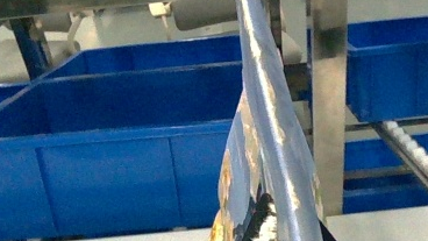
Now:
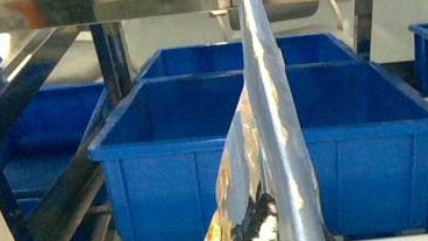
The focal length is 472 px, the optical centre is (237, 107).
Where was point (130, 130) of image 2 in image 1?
[6, 127]
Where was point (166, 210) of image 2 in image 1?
[18, 202]
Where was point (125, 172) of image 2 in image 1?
out of view
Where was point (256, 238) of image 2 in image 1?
on the gripper
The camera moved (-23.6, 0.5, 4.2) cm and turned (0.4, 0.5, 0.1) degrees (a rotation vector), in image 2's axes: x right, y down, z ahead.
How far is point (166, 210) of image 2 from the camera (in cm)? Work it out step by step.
Match in image 1: (18, 202)
Lens distortion: small
Corrected for the turn = (18, 202) rotated by (-0.4, -0.5, -0.1) degrees = (13, 206)
Parallax in x = 13 - 166 = -153 px
Pixels from centre = 13 - 237 = -224 px
Depth = (focal length · move right - pixels from centre · move ahead) / parallax = (472 · (-23.6) - (-224) · 4.2) / (-153) = (-11139.2 - (-940.8)) / (-153) = -10198.4 / (-153) = 66.7 cm
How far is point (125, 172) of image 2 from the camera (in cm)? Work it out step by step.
Match in image 1: out of view, so can't triangulate
Depth ≈ 63.3 cm
